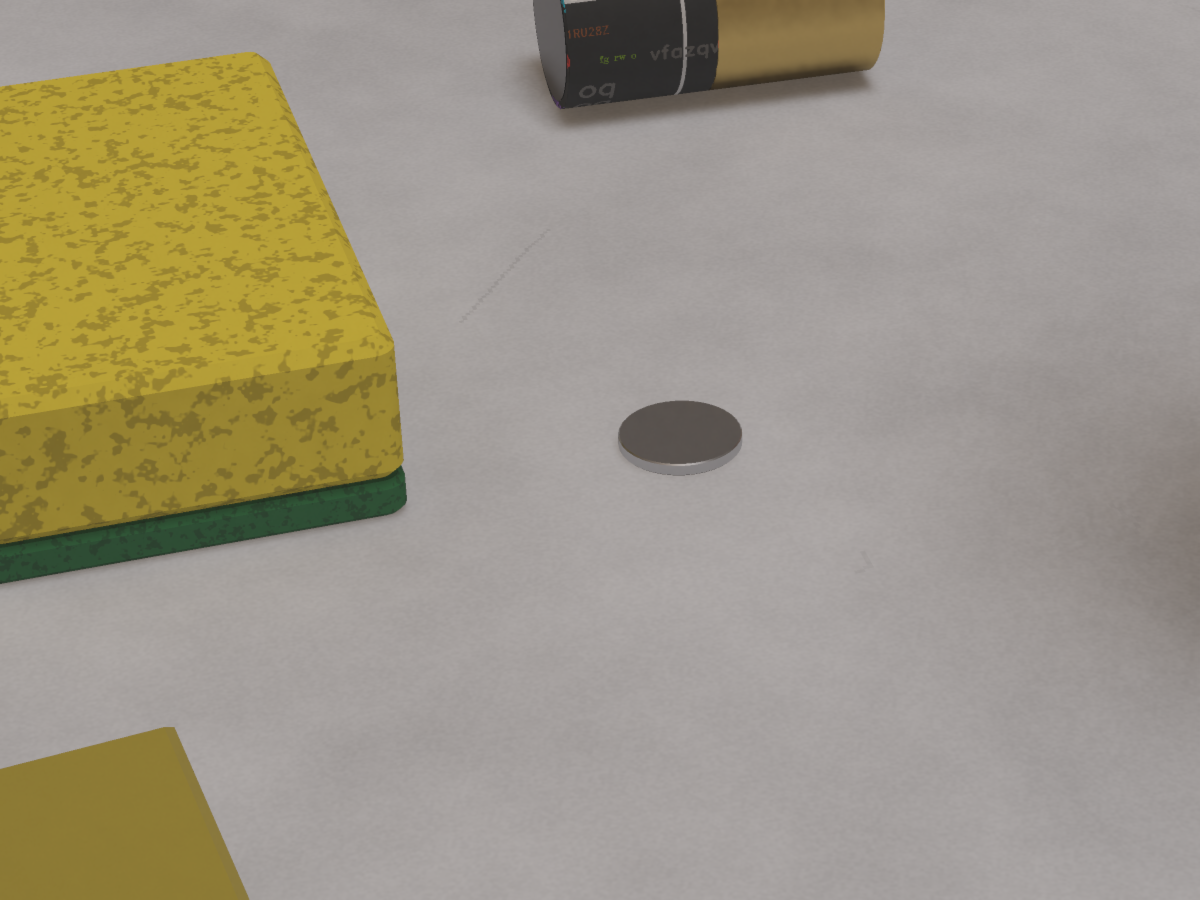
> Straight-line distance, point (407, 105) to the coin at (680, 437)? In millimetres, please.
137 millimetres.
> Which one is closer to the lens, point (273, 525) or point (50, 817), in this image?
Point (50, 817).
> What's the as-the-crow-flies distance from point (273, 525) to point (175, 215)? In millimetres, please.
57 millimetres.
